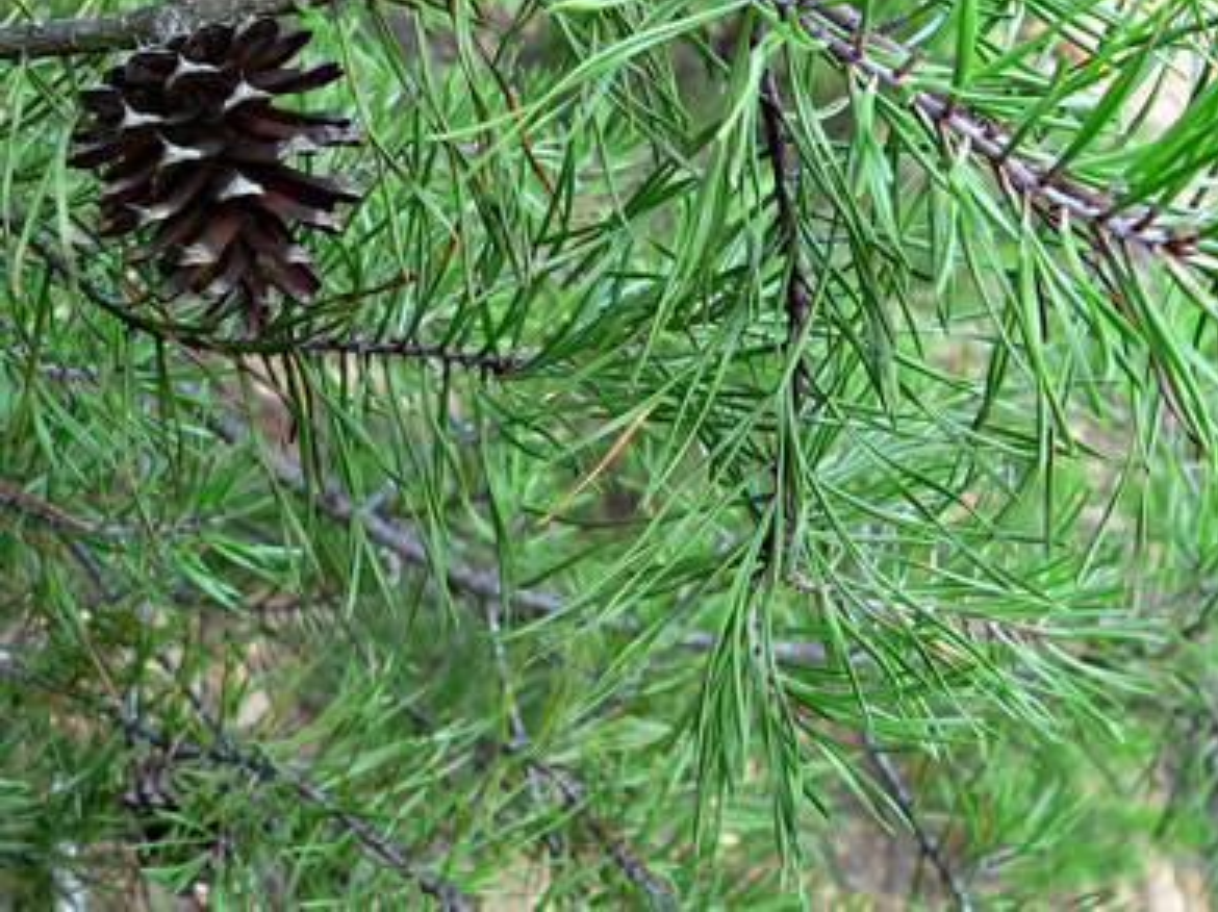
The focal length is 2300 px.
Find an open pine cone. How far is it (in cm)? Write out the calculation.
Location: (217, 163)
Edges: (182, 39), (260, 326)
Span in the image = sqrt((260 - 182)**2 + (326 - 39)**2) = 297 px
Real span ~ 5.4 cm
Distance from the camera = focal length * real span / span in the image = 2300 * 5.4 / 297 = 41.8 cm
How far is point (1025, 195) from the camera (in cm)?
36.9
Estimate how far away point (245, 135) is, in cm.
41.5
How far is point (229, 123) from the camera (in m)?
0.412
